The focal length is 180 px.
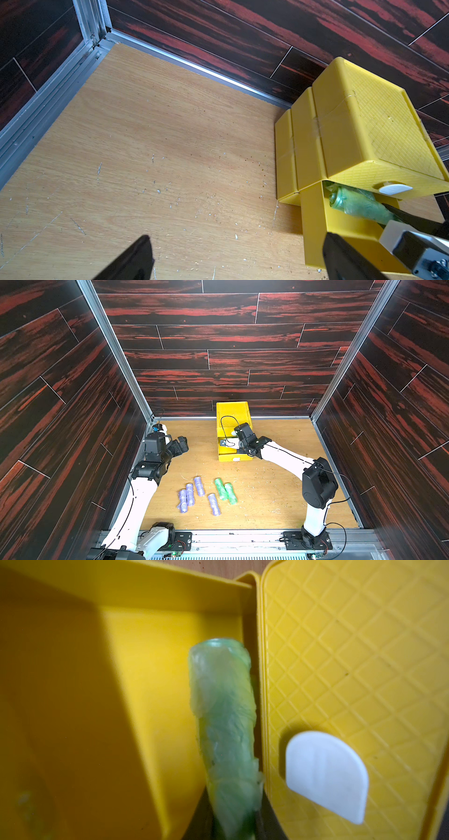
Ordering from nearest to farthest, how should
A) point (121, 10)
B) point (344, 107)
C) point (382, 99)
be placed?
point (344, 107)
point (382, 99)
point (121, 10)

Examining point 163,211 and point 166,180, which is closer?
point 163,211

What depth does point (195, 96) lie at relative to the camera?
0.47 metres

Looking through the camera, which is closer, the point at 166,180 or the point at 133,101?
the point at 166,180

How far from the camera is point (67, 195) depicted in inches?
11.76

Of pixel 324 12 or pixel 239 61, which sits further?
pixel 239 61

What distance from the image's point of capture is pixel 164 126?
403 millimetres

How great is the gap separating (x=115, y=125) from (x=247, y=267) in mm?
354

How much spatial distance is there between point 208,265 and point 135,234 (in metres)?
0.13

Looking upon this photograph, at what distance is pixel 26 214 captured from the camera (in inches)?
10.85

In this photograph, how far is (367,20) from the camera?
34.6cm

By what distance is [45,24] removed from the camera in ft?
1.13

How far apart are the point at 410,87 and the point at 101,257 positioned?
2.478 ft

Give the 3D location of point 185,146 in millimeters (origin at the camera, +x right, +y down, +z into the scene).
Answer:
(-82, 12, 397)

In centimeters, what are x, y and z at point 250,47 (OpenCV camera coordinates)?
(6.7, -21.2, 44.0)

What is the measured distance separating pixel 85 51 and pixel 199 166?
35.6 centimetres

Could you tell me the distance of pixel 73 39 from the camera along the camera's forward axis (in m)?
0.41

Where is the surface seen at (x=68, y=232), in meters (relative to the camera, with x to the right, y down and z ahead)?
(-0.224, 0.126, 0.279)

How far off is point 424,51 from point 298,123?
1.049 ft

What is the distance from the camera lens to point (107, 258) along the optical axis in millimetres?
278

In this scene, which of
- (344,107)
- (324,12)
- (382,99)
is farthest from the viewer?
(324,12)

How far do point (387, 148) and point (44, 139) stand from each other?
537 millimetres

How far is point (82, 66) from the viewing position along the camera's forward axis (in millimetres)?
411
